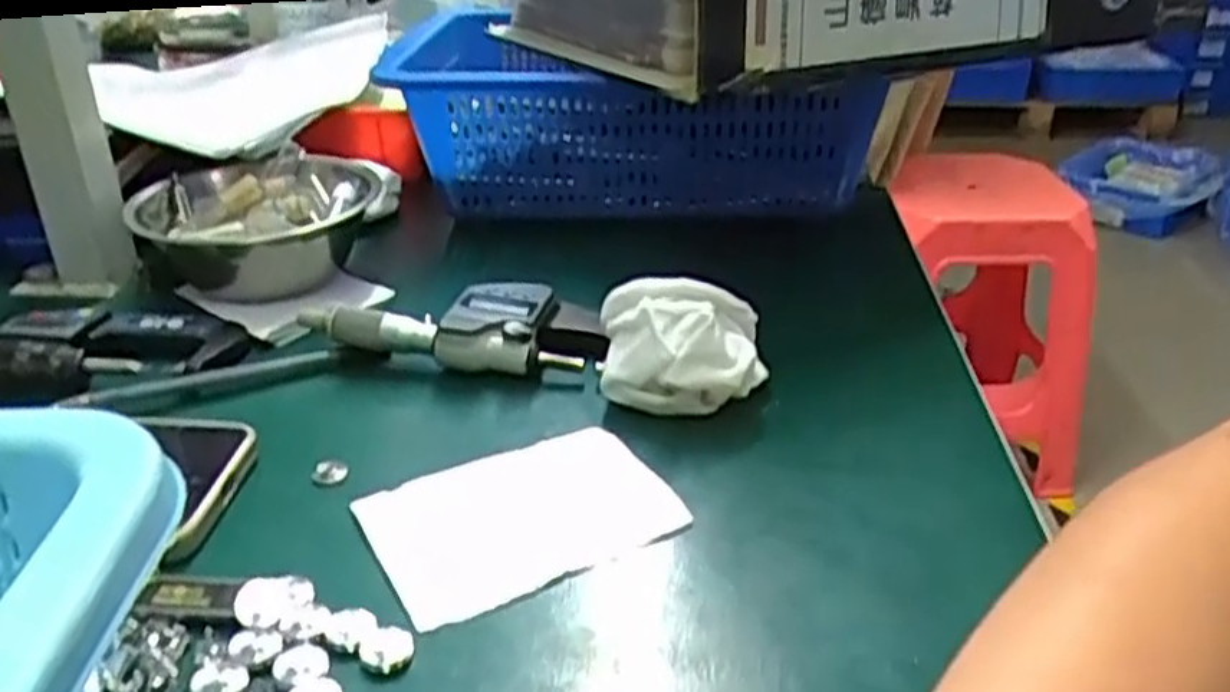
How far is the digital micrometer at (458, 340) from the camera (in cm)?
46.6
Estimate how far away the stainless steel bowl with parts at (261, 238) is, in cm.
55.7
